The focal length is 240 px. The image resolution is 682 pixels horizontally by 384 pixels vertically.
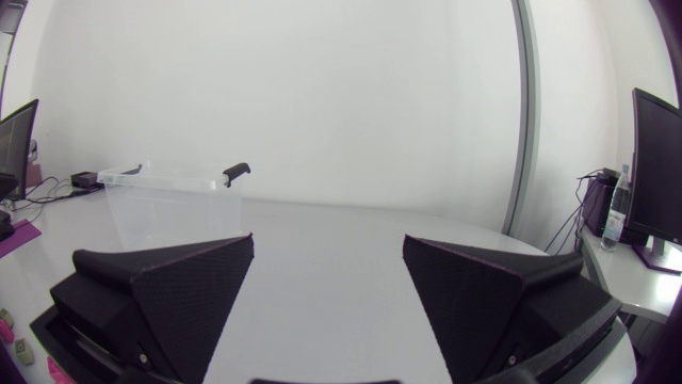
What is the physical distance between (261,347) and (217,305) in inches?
9.24

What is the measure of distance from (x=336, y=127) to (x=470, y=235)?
524mm

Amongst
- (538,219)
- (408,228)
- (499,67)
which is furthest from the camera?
(538,219)

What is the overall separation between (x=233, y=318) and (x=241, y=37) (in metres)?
0.828

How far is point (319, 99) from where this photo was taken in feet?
2.454

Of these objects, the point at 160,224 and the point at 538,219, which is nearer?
the point at 160,224

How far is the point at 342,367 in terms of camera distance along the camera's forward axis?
21.3 cm

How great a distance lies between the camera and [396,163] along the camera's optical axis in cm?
78.7

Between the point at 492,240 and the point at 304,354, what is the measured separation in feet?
1.884

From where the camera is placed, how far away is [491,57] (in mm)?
688

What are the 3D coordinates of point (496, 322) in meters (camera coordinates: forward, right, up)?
(0.041, 0.040, -0.035)

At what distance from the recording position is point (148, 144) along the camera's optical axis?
2.590 feet

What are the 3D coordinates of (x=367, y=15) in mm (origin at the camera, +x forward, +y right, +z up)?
(678, 120, 555)

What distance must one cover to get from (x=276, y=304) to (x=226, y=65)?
76.6cm

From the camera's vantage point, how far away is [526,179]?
535mm

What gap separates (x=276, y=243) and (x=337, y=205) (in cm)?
34.0

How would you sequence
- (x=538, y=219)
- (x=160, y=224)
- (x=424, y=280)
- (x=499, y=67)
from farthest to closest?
(x=538, y=219) → (x=499, y=67) → (x=160, y=224) → (x=424, y=280)

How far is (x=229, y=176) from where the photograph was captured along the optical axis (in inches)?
13.64

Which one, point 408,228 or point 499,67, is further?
point 499,67

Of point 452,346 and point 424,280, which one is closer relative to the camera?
point 452,346

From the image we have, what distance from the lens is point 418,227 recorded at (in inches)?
25.21

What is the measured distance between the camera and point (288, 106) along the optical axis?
0.754m

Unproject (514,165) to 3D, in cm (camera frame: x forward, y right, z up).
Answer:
(77.5, 73.7, 5.6)
